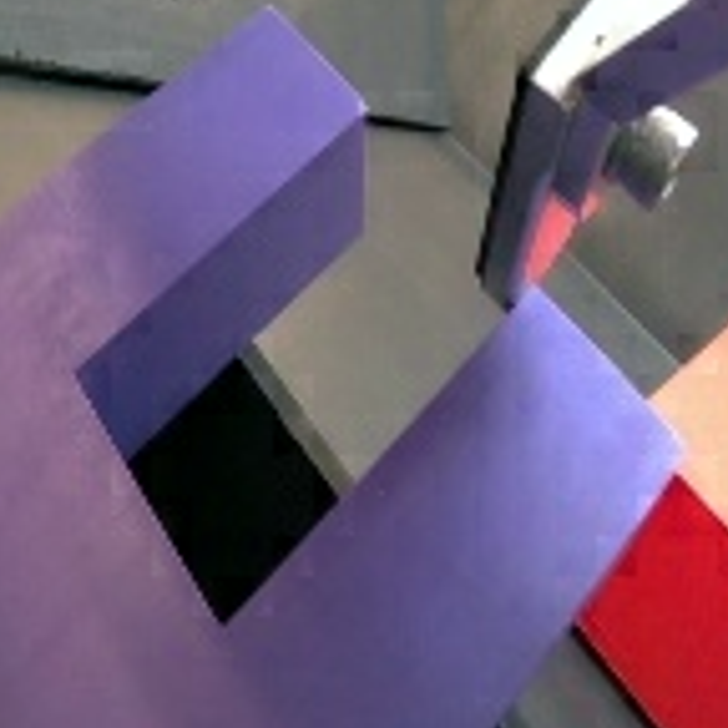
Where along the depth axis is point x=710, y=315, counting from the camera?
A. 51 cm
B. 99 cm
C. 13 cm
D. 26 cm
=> A
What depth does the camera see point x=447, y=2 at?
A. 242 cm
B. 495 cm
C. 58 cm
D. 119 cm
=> C
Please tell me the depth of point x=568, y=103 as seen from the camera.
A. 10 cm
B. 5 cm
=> A
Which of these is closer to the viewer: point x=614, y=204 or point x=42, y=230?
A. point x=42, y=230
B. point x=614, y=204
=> A
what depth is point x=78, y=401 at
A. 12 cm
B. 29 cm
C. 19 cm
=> A
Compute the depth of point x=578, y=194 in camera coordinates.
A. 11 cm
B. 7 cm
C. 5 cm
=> A
